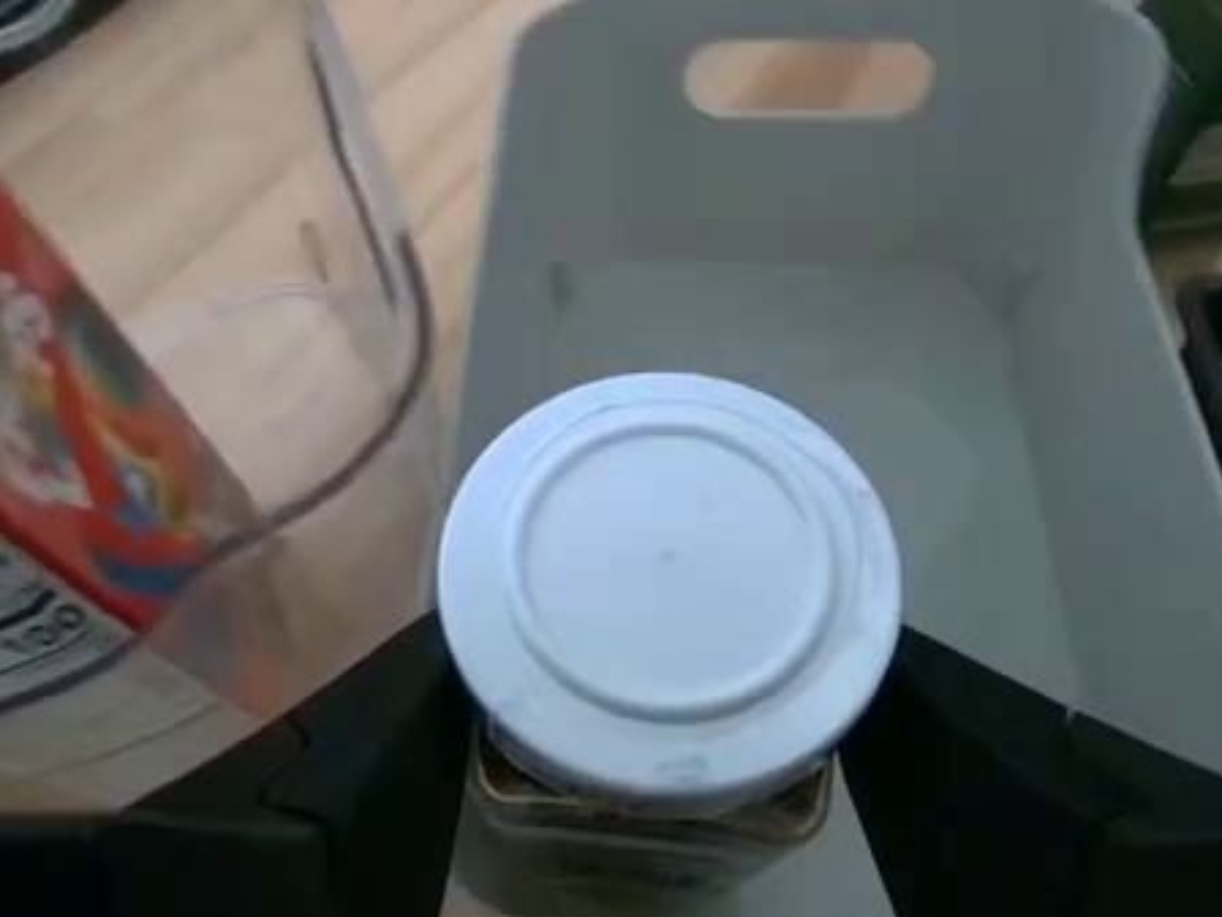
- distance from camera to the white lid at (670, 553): 0.083 meters
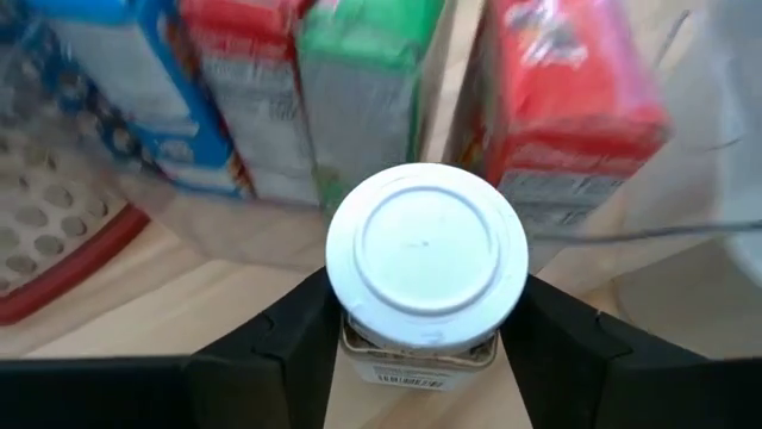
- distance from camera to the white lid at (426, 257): 0.083 meters
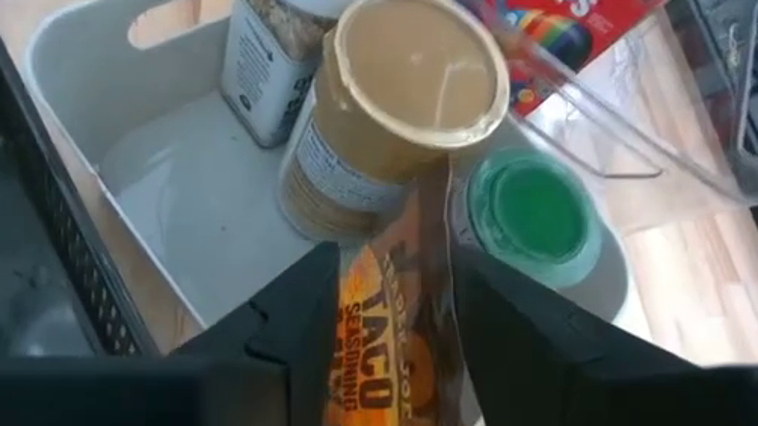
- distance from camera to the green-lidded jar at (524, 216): 0.142 meters
